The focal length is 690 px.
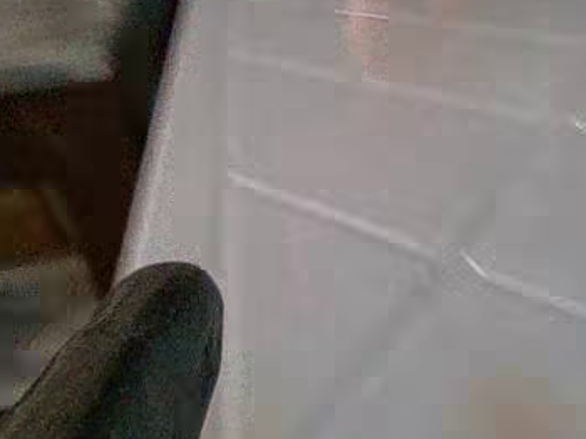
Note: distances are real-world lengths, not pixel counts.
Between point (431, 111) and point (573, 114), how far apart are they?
6.4 cm

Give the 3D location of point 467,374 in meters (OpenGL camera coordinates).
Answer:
(0.044, -0.039, -0.166)

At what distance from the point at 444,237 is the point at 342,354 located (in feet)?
0.21

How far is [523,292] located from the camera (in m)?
0.19

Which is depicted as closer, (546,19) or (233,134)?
(233,134)

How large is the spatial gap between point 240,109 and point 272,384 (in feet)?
0.63

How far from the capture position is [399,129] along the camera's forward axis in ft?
0.98

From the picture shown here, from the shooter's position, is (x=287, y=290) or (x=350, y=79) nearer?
(x=287, y=290)

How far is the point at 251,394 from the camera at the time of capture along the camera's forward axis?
17.2 cm

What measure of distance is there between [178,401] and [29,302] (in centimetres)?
102.9

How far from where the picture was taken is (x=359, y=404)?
163 millimetres

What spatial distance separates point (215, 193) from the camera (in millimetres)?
270

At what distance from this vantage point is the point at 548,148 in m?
0.27

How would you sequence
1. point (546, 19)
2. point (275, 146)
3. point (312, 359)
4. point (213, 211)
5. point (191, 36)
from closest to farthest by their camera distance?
1. point (312, 359)
2. point (213, 211)
3. point (275, 146)
4. point (546, 19)
5. point (191, 36)

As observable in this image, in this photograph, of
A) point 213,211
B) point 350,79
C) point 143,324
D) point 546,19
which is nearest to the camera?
point 143,324

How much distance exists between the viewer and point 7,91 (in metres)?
0.46

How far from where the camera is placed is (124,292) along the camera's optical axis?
92 millimetres

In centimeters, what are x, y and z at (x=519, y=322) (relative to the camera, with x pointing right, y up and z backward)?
(6.2, -2.8, -17.9)

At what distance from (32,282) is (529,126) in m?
0.94

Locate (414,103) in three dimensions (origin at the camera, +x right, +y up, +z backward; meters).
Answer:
(0.057, 0.055, -0.322)

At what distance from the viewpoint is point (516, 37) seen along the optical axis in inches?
15.25

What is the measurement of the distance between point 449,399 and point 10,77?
385mm

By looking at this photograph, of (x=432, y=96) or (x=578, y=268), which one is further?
(x=432, y=96)
